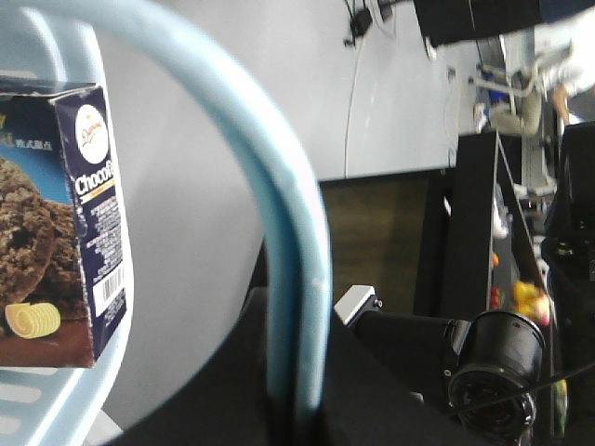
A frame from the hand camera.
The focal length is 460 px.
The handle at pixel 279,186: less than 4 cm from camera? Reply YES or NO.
NO
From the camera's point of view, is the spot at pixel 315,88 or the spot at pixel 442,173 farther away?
spot at pixel 315,88
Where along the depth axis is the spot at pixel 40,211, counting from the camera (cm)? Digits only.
19.1
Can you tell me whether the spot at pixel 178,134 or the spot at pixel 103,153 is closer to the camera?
spot at pixel 103,153
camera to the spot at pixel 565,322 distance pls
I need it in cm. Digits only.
33.4
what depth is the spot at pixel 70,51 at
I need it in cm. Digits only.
22.6
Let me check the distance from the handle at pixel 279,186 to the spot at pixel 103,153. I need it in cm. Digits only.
15.8
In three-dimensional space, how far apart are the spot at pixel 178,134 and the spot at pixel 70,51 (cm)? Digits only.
114.6
